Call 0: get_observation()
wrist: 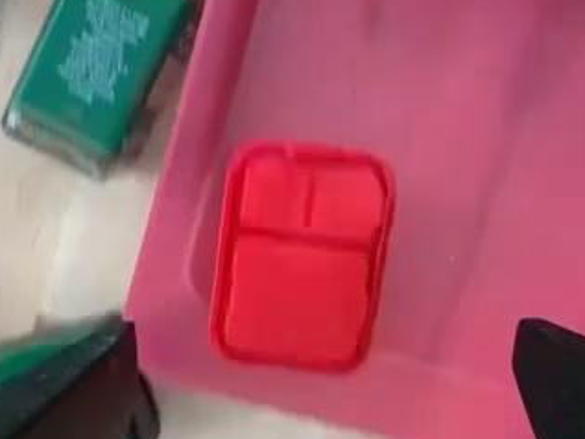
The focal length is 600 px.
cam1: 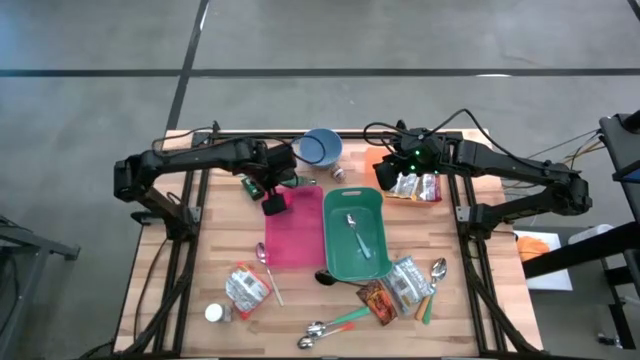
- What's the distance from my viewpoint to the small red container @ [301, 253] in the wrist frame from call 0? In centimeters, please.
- around 16.7 cm
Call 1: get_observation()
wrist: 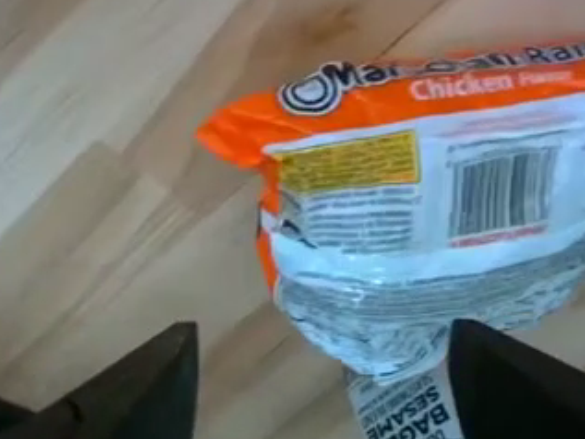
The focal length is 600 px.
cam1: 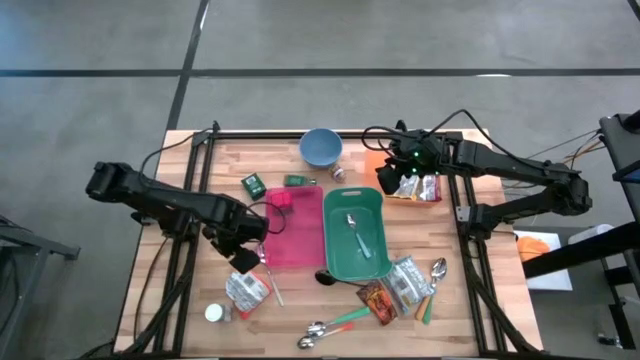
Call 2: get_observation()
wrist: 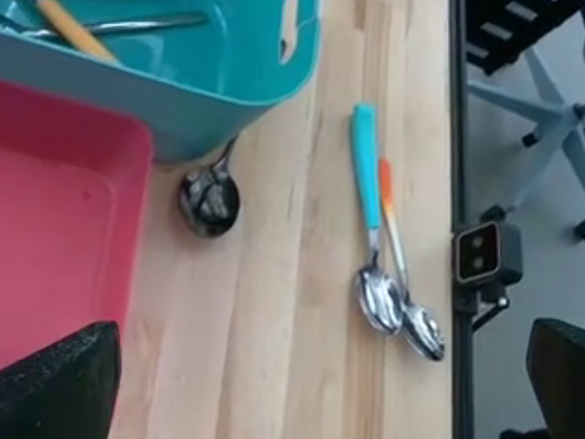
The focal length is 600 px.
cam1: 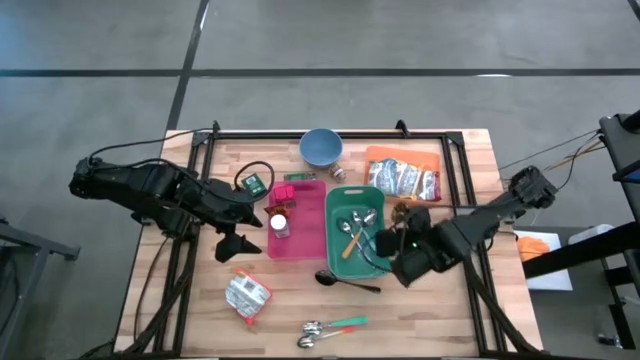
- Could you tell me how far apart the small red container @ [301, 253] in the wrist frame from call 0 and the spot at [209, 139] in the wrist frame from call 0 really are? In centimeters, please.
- around 9.0 cm
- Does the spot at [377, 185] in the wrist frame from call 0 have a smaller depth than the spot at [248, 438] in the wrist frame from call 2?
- yep
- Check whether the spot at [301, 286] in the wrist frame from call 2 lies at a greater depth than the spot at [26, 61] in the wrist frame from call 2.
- yep
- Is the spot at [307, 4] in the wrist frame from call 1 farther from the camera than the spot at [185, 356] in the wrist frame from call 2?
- nope
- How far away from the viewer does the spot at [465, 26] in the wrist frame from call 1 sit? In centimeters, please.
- around 17.4 cm
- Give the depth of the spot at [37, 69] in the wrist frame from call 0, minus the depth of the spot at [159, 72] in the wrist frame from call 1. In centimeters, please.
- 3.7 cm
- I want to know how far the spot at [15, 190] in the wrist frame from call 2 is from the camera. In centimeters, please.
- around 36.3 cm
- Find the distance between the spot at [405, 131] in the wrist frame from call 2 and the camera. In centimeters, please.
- around 53.1 cm
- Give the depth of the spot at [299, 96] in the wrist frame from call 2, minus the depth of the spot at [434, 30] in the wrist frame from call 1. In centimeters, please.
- 31.9 cm
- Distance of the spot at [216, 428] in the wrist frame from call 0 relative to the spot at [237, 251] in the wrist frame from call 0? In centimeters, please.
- around 12.4 cm
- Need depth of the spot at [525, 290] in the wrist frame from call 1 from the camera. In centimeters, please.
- around 18.1 cm
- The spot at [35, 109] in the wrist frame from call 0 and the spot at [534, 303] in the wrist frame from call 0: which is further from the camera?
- the spot at [534, 303] in the wrist frame from call 0
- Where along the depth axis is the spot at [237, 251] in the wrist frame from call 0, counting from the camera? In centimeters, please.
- around 16.7 cm
